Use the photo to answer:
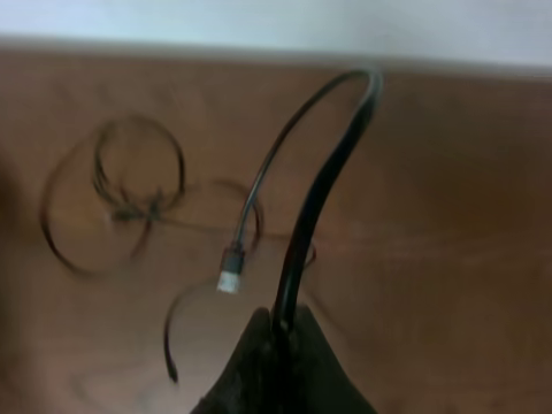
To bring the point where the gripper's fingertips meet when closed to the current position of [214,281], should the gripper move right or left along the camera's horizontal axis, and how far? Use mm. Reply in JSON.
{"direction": "left", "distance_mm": 89}

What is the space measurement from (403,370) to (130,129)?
1.840 feet

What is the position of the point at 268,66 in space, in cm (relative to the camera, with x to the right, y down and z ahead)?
(-1.3, -24.8, 65.5)

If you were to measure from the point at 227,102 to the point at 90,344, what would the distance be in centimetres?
42.9

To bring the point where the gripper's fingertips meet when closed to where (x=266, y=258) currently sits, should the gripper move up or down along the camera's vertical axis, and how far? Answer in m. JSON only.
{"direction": "down", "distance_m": 0.041}

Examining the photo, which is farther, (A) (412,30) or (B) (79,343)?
(A) (412,30)

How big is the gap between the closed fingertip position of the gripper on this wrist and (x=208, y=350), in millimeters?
461

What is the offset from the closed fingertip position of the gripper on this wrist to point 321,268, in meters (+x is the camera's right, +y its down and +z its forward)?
(0.066, 0.054, 0.446)

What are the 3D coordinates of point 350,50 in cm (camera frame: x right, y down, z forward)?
(12.6, -26.6, 63.0)

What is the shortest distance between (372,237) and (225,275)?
0.22 meters

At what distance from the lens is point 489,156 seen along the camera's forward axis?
1.895ft

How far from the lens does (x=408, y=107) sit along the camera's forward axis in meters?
0.61

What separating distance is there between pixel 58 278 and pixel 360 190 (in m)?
0.48

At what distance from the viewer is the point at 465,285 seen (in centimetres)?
52.1

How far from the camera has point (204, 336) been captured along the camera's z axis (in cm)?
52.2

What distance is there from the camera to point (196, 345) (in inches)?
20.41

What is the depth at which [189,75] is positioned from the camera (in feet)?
2.16

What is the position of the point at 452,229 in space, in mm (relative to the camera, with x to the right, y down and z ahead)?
(258, 33, 546)

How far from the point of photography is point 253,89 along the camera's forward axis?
64.2 cm

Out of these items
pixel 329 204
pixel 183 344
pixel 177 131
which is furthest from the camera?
pixel 177 131

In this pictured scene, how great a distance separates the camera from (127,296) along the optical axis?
54.5cm

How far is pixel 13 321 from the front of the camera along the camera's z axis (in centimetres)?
54.4

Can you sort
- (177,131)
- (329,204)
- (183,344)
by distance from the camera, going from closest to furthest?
(183,344) → (329,204) → (177,131)

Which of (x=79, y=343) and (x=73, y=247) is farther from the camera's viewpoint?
(x=73, y=247)

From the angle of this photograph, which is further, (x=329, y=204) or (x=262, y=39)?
(x=262, y=39)

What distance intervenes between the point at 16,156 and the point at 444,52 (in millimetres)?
740

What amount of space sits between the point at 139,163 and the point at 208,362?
0.33 metres
